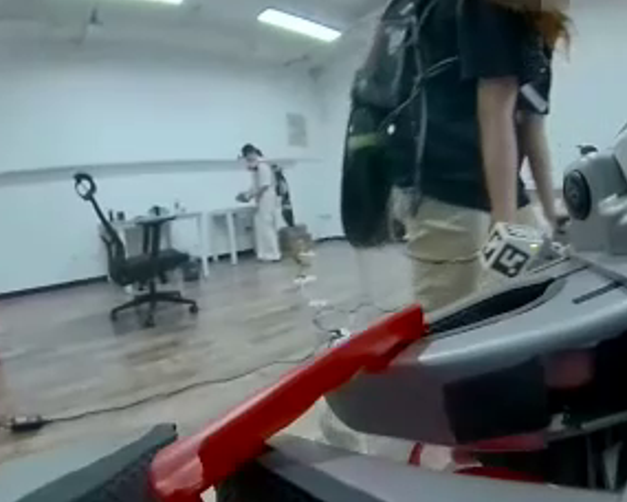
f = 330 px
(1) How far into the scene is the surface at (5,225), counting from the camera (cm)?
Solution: The camera is separated from the surface at (5,225) by 276 cm.
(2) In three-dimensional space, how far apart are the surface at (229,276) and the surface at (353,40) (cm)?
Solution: The surface at (229,276) and the surface at (353,40) are 415 cm apart.
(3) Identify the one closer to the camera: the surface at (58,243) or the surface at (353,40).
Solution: When the surface at (58,243) and the surface at (353,40) are compared by distance to the camera, the closer is the surface at (58,243).
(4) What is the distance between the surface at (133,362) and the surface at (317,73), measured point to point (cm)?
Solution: distance from the surface at (133,362) to the surface at (317,73) is roughly 596 cm
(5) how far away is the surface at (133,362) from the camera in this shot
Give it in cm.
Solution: The z-distance from the camera to the surface at (133,362) is 152 cm.
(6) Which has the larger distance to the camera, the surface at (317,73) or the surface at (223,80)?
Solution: Between the surface at (317,73) and the surface at (223,80), the one lying at greater depth is the surface at (317,73).
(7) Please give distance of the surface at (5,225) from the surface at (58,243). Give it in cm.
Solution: The surface at (5,225) and the surface at (58,243) are 69 cm apart.
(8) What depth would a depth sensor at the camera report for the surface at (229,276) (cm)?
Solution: Along the camera's viewing axis, the surface at (229,276) is 371 cm out.
